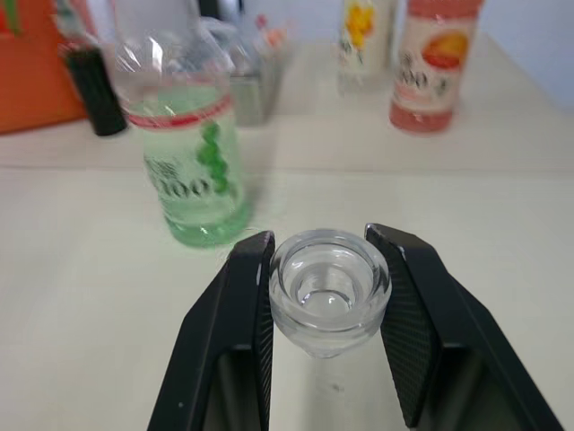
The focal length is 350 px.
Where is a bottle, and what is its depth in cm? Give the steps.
Location: (441, 26)
Opposite edges: (399, 56), (463, 69)
Apparent span = sqrt((463 - 399)^2 + (69 - 56)^2) = 65 px
True span ≈ 5.9 cm
Depth = focal length * true span / apparent span = 350 * 5.9 / 65 = 31.8 cm
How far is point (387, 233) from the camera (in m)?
0.089
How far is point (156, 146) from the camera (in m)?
0.212
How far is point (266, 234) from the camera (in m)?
0.092
